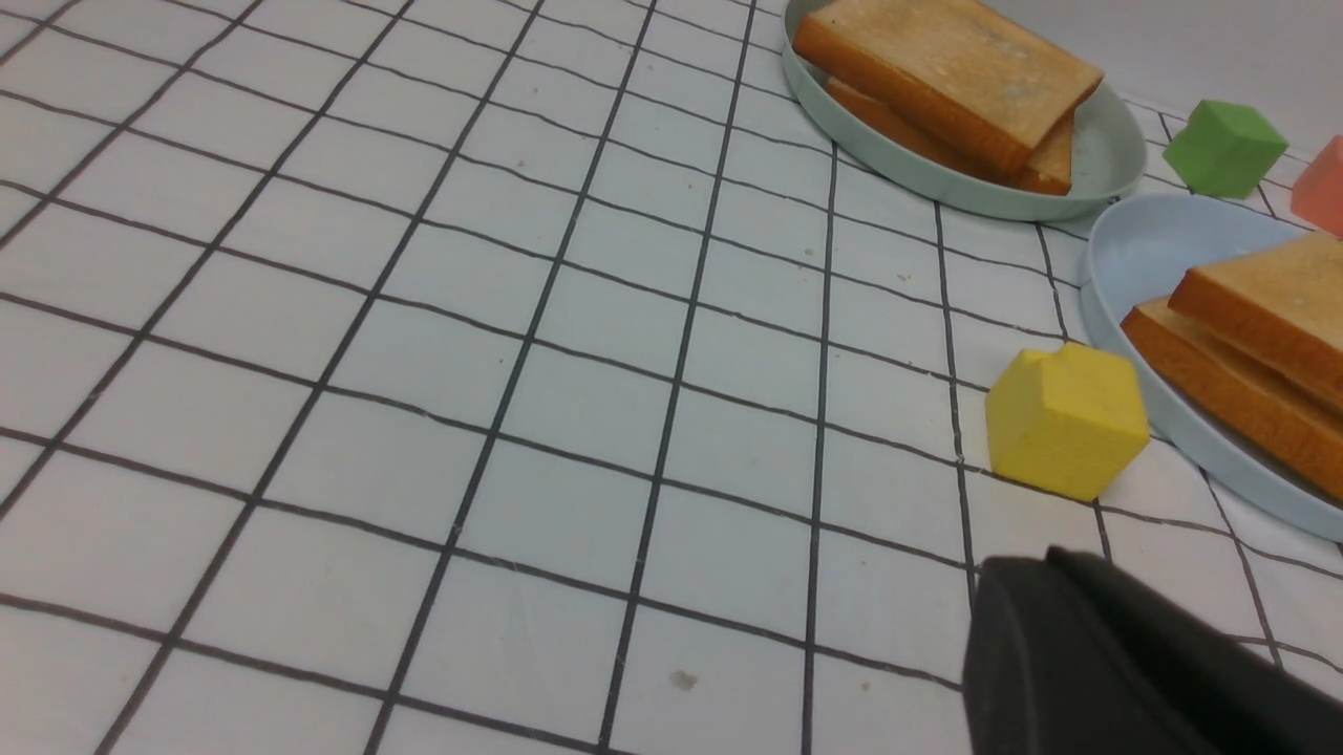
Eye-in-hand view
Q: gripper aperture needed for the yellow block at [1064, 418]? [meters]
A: 0.051 meters, roughly.
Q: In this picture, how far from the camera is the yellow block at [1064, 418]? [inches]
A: Depth: 11.3 inches.
